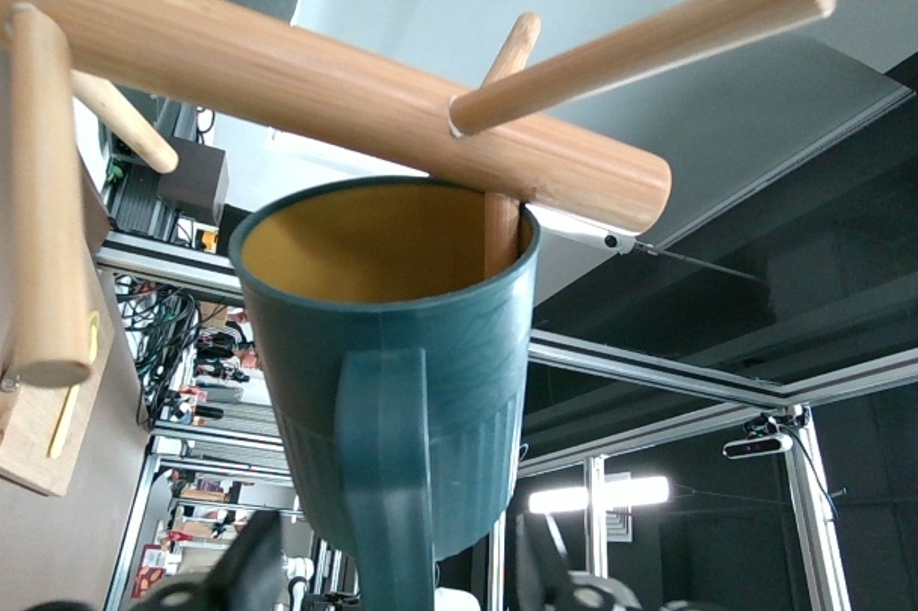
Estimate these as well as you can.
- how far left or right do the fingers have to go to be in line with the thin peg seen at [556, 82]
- 36 mm to the right
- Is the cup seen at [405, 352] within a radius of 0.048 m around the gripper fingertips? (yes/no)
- no
